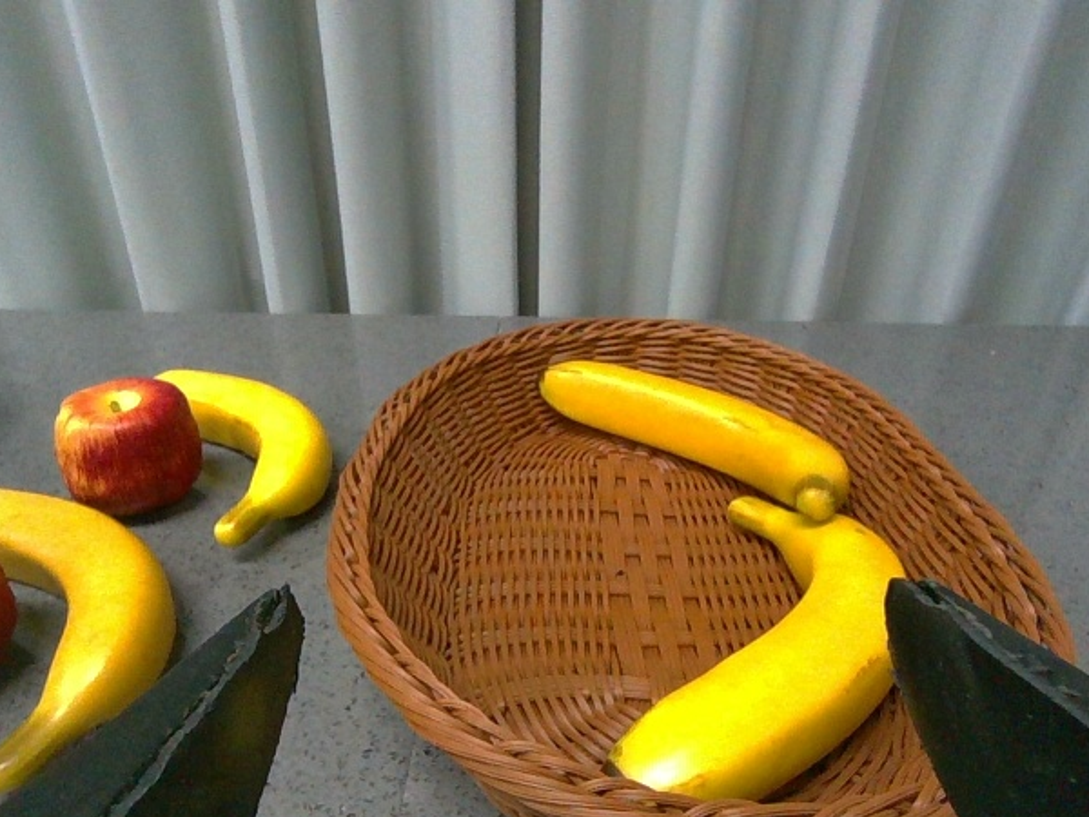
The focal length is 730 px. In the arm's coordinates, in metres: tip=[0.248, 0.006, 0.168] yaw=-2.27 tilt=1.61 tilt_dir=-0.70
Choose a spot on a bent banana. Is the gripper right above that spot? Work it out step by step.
Bent banana: pixel (784, 674)
Where the gripper would land: below the image
Offset right in the image ≈ 0.077 m
Offset up in the image ≈ 0.091 m
Image right, in the arm's axes = (cos(yaw), sin(yaw)) = (cos(-2.27), sin(-2.27)) = (-0.644, -0.765)
Image up, in the arm's axes = (-sin(yaw), cos(yaw)) = (0.765, -0.644)
Move = offset right × image right + offset up × image up = 0.077 × (-0.644, -0.765) + 0.091 × (0.765, -0.644) = (0.020, -0.118) m
Target = tip + move = (0.248, 0.006) + (0.020, -0.118) = (0.268, -0.112) m
Distance to move = √(0.020² + (-0.118)²) = 0.120 m
Lined up (within 0.02 m)? 0.120 ≥ 0.02, so no
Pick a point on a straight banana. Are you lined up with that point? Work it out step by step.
Straight banana: pixel (694, 427)
Where the gripper would land: below the image
Offset right in the image ≈ 0.087 m
Offset up in the image ≈ 0.264 m
Image right, in the arm's axes = (cos(yaw), sin(yaw)) = (cos(-2.27), sin(-2.27)) = (-0.644, -0.765)
Image up, in the arm's axes = (-sin(yaw), cos(yaw)) = (0.765, -0.644)
Move = offset right × image right + offset up × image up = 0.087 × (-0.644, -0.765) + 0.264 × (0.765, -0.644) = (0.146, -0.237) m
Target = tip + move = (0.248, 0.006) + (0.146, -0.237) = (0.394, -0.231) m
Distance to move = √(0.146² + (-0.237)²) = 0.278 m
Lined up (within 0.02 m)? 0.278 ≥ 0.02, so no
